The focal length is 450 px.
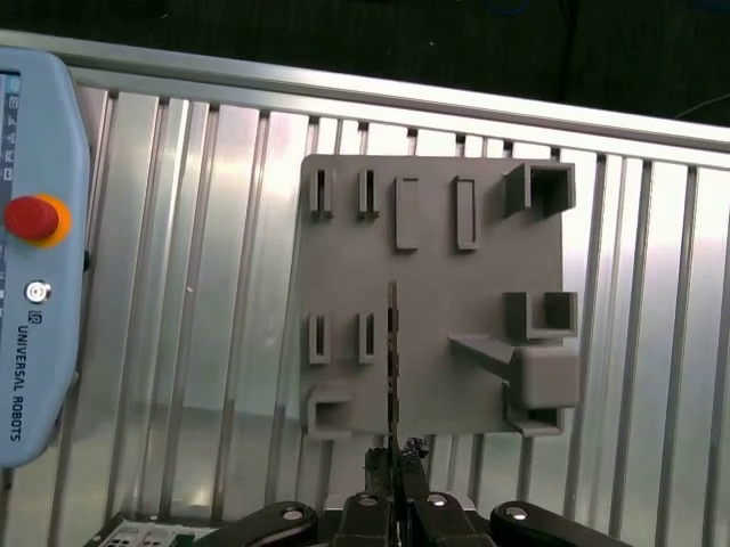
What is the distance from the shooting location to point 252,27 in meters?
1.167

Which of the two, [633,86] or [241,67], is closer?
[241,67]

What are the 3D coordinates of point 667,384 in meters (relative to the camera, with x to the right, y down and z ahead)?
(0.251, 0.087, 0.368)

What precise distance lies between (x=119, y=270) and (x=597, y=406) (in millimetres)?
394

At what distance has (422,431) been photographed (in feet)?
1.150

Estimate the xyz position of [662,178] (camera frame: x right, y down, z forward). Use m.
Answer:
(0.249, -0.085, 0.373)

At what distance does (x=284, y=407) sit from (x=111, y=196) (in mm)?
211

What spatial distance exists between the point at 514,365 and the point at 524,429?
12.0 cm

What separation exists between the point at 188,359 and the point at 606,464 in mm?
344

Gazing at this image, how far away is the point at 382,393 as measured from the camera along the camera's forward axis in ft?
1.146

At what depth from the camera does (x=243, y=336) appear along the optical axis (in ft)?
1.147

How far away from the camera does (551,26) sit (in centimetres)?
121.7

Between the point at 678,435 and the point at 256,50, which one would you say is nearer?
the point at 678,435

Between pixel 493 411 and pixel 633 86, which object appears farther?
pixel 633 86

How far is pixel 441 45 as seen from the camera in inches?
47.15

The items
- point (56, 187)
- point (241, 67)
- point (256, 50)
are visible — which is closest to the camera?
point (56, 187)

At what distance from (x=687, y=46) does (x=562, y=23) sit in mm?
363

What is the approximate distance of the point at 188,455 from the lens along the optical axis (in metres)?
0.345

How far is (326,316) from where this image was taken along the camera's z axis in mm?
341

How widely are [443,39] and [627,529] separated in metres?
1.188

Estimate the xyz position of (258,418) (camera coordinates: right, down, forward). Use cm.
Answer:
(-8.1, 10.8, 34.9)

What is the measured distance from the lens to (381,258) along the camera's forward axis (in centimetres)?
35.1

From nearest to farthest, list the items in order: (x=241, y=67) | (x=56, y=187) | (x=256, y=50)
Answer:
(x=56, y=187)
(x=241, y=67)
(x=256, y=50)
